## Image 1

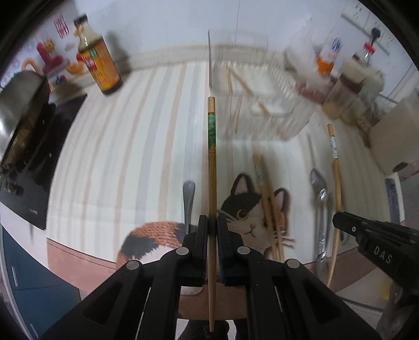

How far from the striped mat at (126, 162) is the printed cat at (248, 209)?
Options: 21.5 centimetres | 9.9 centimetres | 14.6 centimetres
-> 21.5 centimetres
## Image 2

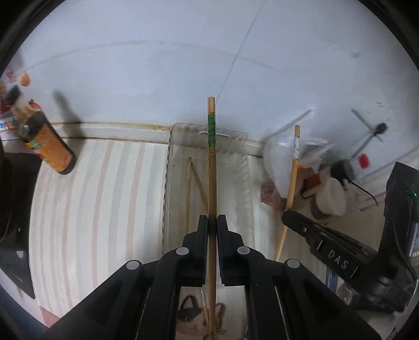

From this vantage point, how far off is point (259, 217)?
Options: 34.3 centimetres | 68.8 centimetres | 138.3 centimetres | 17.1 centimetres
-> 34.3 centimetres
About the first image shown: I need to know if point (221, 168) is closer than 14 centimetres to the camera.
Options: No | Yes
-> No
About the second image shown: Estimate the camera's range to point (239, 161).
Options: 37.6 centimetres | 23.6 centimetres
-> 37.6 centimetres
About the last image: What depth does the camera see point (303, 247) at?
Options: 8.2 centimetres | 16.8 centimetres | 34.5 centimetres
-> 34.5 centimetres
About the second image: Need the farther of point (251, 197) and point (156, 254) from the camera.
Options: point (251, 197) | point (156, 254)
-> point (251, 197)
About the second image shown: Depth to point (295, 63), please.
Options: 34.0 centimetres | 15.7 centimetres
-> 15.7 centimetres
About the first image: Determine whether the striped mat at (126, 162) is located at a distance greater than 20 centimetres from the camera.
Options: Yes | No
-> Yes
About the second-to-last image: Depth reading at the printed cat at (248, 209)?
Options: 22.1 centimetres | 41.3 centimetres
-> 22.1 centimetres
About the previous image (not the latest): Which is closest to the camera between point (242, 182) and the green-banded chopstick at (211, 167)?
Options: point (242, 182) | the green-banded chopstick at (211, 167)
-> the green-banded chopstick at (211, 167)
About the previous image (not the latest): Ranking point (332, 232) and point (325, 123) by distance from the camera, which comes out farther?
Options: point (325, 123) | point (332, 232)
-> point (325, 123)
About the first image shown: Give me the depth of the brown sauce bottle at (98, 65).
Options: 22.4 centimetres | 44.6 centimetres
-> 22.4 centimetres
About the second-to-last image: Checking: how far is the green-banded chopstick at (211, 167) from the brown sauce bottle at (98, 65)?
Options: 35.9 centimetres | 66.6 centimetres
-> 35.9 centimetres
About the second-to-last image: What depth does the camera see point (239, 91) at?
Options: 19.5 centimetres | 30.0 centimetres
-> 30.0 centimetres
